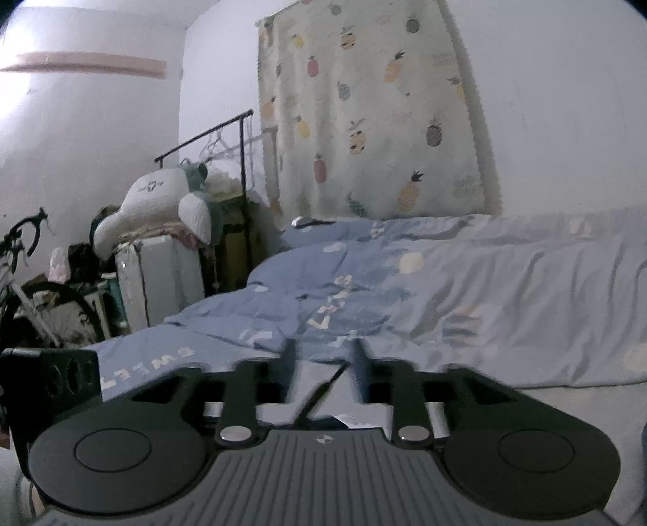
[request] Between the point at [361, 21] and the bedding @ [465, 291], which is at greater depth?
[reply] That's the point at [361, 21].
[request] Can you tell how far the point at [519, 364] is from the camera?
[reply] About 0.47 metres from the camera.
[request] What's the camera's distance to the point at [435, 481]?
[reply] I'd estimate 0.04 metres.
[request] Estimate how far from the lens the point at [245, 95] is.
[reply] It's roughly 1.64 metres from the lens.
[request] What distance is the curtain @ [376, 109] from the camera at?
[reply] About 1.23 metres.
